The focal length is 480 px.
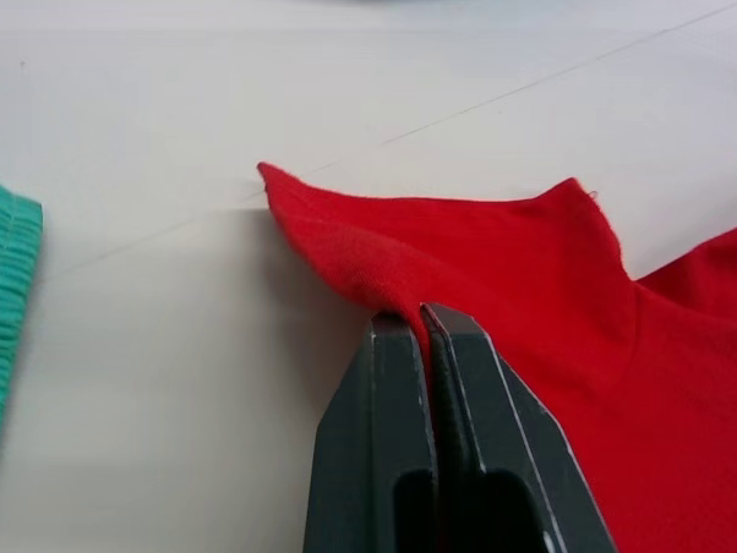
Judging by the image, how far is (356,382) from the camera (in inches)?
2.69

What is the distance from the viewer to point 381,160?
19.8cm

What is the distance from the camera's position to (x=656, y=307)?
0.137 m

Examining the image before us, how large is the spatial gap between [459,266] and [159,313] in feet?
0.284

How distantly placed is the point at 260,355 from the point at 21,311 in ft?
0.202

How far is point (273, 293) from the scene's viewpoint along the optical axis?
0.141 metres

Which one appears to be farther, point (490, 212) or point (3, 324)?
point (490, 212)

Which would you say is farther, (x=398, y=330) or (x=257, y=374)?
(x=257, y=374)

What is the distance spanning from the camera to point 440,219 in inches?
6.12

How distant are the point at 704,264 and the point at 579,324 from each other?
0.184 ft

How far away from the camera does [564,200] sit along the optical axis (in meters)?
0.165

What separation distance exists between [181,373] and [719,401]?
5.26 inches

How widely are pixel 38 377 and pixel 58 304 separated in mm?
24

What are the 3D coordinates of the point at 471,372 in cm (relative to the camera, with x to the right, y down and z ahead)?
(1.4, 1.3, 6.6)

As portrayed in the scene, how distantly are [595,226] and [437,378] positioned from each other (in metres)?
0.111

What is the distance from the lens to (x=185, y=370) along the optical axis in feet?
0.390

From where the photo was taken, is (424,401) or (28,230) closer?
(424,401)

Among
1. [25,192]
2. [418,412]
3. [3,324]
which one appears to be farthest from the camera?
[25,192]

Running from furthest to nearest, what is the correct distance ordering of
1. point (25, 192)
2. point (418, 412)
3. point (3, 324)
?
point (25, 192), point (3, 324), point (418, 412)

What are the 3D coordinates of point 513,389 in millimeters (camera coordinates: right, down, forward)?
(20, 15, 65)

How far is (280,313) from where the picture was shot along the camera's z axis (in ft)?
0.445

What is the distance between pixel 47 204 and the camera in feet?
0.510

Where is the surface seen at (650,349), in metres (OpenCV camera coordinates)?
(0.075, 0.019, 0.128)
